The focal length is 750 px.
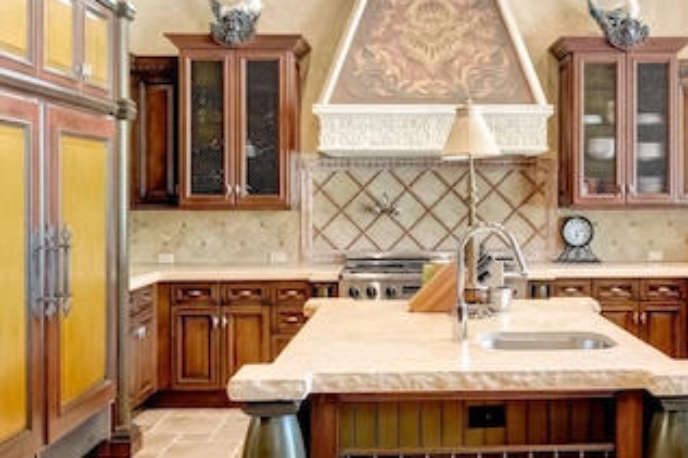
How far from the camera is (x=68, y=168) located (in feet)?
11.8

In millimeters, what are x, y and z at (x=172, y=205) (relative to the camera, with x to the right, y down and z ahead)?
(-1169, -170, 5501)

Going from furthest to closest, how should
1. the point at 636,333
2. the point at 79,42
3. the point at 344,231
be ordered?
the point at 344,231, the point at 636,333, the point at 79,42

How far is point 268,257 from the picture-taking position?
19.1 ft

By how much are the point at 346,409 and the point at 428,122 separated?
3195 millimetres

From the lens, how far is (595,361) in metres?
2.07

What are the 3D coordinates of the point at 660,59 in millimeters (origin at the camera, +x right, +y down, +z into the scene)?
(2222, -1188, 5012)

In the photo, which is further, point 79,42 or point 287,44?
point 287,44

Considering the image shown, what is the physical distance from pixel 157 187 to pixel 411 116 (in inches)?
72.8

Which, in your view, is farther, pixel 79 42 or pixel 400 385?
pixel 79 42

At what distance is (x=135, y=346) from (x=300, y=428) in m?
2.82

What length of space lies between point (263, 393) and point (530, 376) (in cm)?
70

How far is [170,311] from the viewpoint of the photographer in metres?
5.18

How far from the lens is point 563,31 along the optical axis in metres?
5.59

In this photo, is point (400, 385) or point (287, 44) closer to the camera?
point (400, 385)

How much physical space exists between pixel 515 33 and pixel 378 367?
145 inches

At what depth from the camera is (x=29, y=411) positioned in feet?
10.8

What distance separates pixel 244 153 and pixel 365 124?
866 mm

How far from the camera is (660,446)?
6.50 ft

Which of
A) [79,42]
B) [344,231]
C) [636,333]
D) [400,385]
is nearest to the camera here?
[400,385]

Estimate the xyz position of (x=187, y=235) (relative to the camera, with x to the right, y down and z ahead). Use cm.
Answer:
(-114, 5, 587)

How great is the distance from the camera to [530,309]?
3.09 metres

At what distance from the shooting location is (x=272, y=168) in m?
5.36
